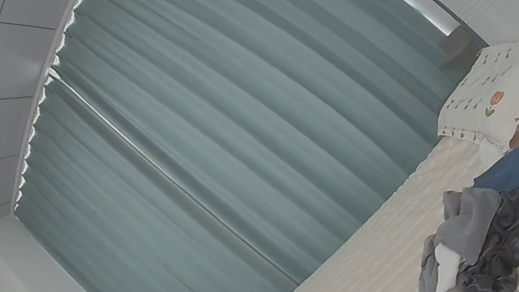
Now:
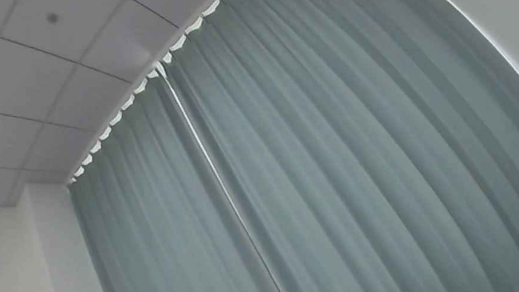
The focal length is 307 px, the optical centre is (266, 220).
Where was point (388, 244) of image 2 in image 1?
[303, 159]
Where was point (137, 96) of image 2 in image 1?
[42, 106]
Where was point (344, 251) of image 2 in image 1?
[269, 177]
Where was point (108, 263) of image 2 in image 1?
[80, 265]
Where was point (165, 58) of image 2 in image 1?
[54, 62]
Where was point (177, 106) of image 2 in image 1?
[82, 103]
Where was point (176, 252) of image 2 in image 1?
[133, 230]
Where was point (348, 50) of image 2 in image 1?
[215, 0]
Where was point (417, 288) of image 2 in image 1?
[340, 187]
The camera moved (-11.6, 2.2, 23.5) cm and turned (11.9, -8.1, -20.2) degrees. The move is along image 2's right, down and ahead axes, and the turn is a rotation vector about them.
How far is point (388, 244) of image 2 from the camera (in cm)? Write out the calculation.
Same point in image 1: (303, 159)
Lens distortion: too large to triangulate
Depth: about 150.3 cm
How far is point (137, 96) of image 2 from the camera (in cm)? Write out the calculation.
Same point in image 1: (42, 106)
Lens distortion: too large to triangulate
Depth: about 237.9 cm
